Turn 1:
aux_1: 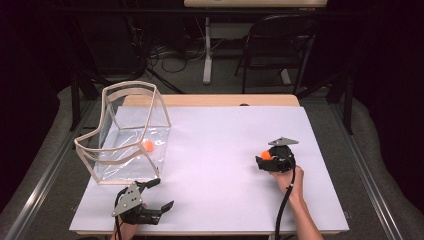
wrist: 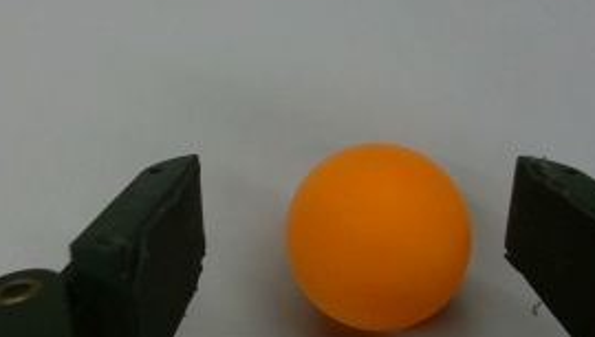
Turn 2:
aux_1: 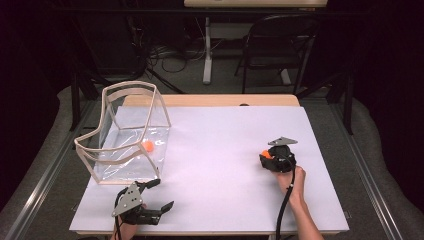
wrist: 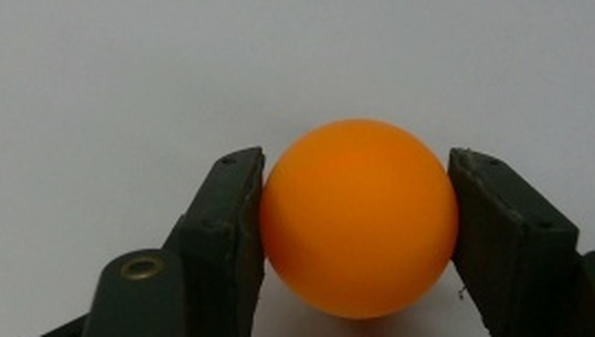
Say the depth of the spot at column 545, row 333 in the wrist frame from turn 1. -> The camera sees the spot at column 545, row 333 in the wrist frame from turn 1 at a depth of 11.8cm.
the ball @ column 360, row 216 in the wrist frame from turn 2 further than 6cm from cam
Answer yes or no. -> yes
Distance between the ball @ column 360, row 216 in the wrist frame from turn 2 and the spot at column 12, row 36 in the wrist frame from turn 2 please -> The segment joining the ball @ column 360, row 216 in the wrist frame from turn 2 and the spot at column 12, row 36 in the wrist frame from turn 2 has a length of 14.4cm.
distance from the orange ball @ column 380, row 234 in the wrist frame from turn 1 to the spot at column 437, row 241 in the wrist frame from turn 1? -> The distance separating the orange ball @ column 380, row 234 in the wrist frame from turn 1 and the spot at column 437, row 241 in the wrist frame from turn 1 is roughly 1.1cm.
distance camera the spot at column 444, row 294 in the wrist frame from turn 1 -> The range from the camera to the spot at column 444, row 294 in the wrist frame from turn 1 is 9.5cm.
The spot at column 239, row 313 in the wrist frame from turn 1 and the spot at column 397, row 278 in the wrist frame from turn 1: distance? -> The segment joining the spot at column 239, row 313 in the wrist frame from turn 1 and the spot at column 397, row 278 in the wrist frame from turn 1 has a length of 4.7cm.
